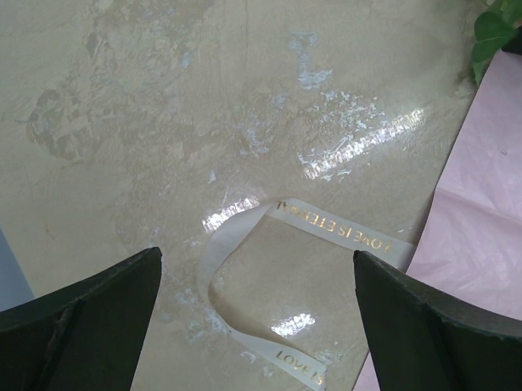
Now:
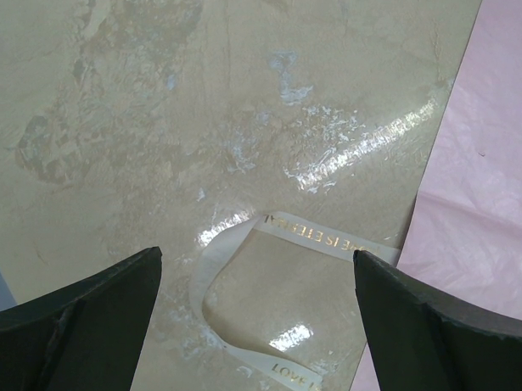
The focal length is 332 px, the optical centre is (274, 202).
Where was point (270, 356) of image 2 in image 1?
[274, 343]
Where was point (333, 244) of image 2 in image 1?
[345, 235]
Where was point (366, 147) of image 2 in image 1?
[384, 136]
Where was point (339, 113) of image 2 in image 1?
[358, 99]
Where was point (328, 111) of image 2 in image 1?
[346, 97]
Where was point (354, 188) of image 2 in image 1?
[369, 178]
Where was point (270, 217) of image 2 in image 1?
[282, 204]
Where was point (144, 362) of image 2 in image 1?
[149, 342]
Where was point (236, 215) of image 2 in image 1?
[247, 200]
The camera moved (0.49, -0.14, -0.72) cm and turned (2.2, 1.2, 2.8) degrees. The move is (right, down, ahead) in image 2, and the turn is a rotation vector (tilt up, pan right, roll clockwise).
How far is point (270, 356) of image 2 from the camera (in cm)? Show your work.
Same point in image 1: (274, 343)
Lens distortion: small
Corrected for the turn = (274, 343) rotated by (-2.2, -1.2, -2.8) degrees = (274, 358)
Disparity in x = 274 - 270 = 4 px, too small to triangulate
Estimated depth ≈ 31.1 cm
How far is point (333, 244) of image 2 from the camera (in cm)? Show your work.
Same point in image 1: (345, 235)
Lens distortion: small
Corrected for the turn = (345, 235) rotated by (-2.2, -1.2, -2.8) degrees = (340, 244)
Disparity in x = 340 - 333 = 7 px, too small to triangulate
Estimated depth ≈ 31.7 cm
